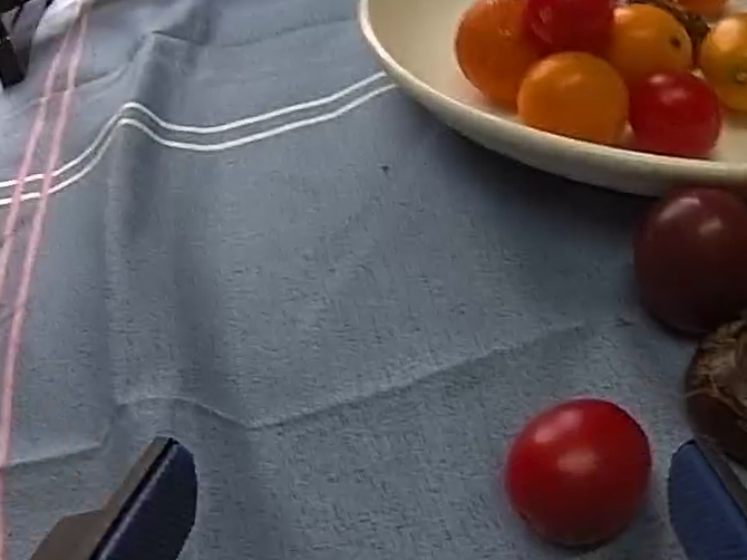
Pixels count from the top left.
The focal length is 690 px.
- If the arm swaps the places of the dark plum and the red tomato @ (575, 471), which way does the red tomato @ (575, 471) travel in the image, right or left?
- right
- Which is nearer to bumping into the bottom border of the picture: the red tomato @ (575, 471) or the dark plum?
- the red tomato
- Which direction, left or right, would the dark plum need to go to end up on the other side of the red tomato @ (575, 471) as seen by the camera?
- left
- Scanning upward from the bottom edge of the image, which of the dark plum or the red tomato @ (575, 471) do you hit first?
- the red tomato
